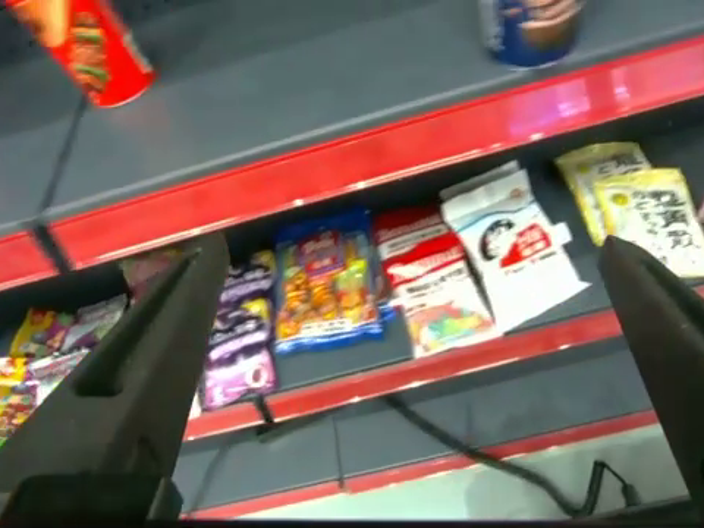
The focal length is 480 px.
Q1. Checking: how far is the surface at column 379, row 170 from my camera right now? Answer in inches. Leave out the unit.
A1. 13.7

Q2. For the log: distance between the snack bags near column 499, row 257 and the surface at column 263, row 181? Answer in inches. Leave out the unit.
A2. 16.5

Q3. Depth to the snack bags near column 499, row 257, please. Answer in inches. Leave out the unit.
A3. 26.2

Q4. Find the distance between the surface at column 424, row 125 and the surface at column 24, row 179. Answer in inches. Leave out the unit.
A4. 13.1

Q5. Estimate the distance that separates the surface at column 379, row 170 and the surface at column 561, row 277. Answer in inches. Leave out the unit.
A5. 16.3

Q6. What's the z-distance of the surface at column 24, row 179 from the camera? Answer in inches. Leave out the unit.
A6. 16.2

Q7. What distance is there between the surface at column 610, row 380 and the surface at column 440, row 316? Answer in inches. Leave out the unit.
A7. 20.2

